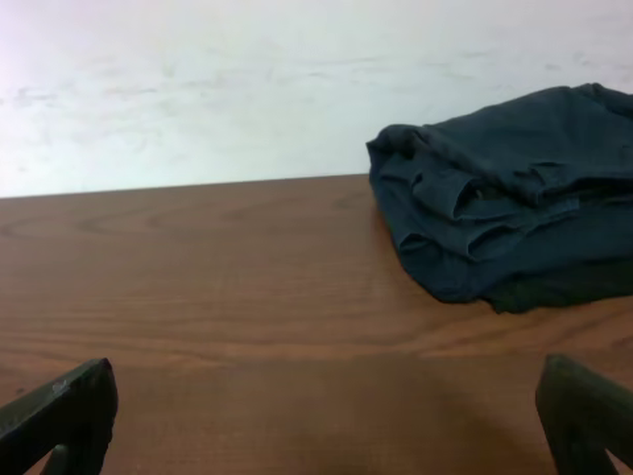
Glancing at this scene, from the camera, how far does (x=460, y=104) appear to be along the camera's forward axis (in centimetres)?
56.1

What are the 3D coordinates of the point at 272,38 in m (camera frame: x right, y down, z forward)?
(-0.055, -0.247, 0.530)

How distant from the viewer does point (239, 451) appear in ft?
0.87

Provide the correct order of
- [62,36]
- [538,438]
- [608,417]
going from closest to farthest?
[608,417]
[538,438]
[62,36]

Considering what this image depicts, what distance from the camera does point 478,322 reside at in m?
0.34

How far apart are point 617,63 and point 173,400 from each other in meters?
0.63

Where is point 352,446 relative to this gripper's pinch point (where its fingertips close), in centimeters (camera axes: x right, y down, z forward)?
(2.1, 9.4, 16.7)

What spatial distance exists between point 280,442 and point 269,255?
21.9cm

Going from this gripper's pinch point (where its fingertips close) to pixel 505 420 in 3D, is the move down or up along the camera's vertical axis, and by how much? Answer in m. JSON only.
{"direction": "down", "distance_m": 0.081}

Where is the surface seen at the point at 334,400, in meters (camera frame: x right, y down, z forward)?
(0.012, 0.111, 0.292)

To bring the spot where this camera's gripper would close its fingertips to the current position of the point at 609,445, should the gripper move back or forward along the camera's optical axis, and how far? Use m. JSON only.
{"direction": "back", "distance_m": 0.025}

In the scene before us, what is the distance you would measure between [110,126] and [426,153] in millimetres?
432

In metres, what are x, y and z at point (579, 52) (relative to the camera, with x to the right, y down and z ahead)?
(0.328, -0.231, 0.521)

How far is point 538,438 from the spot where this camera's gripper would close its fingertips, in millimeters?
226

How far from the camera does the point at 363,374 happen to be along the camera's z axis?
0.31 m

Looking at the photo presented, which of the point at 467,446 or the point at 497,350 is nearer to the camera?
the point at 467,446

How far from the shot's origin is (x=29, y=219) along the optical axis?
58.2 cm

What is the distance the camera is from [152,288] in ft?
1.39

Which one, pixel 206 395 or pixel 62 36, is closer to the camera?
pixel 206 395

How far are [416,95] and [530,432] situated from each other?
42.7cm

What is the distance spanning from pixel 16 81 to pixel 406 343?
23.56 inches

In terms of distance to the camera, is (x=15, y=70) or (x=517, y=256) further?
(x=15, y=70)

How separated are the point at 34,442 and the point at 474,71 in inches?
22.97

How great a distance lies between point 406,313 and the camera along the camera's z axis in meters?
0.36

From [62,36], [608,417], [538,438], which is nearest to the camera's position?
[608,417]

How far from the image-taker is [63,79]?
564mm

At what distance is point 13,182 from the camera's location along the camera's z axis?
64.4 cm
